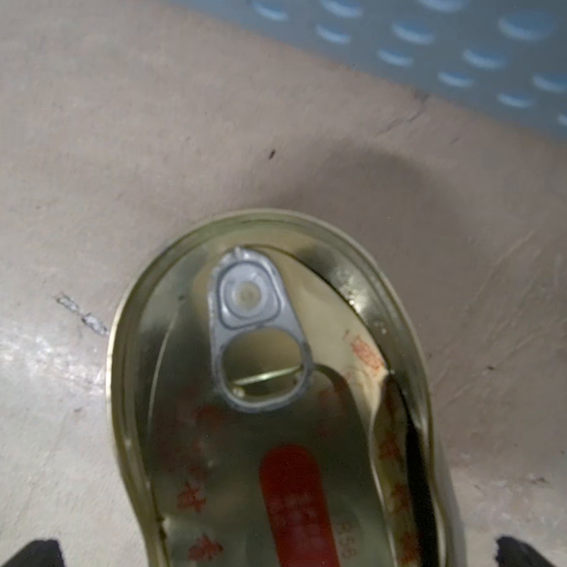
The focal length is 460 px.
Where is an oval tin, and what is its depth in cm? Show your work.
Position in the image: (297, 473)
Endpoints: (136, 514), (435, 450)
Apparent size = √((435 - 136)² + (514 - 450)²) = 306 px
Actual size ≈ 6.8 cm
Distance from the camera = focal length · actual size / apparent size = 460 · 6.8 / 306 = 10.2 cm
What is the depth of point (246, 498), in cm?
10.2
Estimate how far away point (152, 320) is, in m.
0.096
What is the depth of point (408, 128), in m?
0.131
